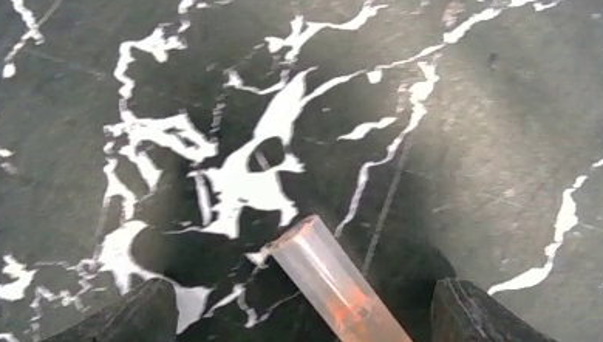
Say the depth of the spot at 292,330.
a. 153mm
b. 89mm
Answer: a.
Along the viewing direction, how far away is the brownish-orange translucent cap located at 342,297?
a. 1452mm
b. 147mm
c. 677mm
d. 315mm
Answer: b.
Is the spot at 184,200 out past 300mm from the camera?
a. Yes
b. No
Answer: b.
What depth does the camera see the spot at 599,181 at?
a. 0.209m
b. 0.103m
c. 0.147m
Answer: c.
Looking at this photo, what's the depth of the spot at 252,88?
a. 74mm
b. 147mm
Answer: b.
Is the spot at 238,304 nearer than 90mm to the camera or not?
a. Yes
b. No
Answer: b.
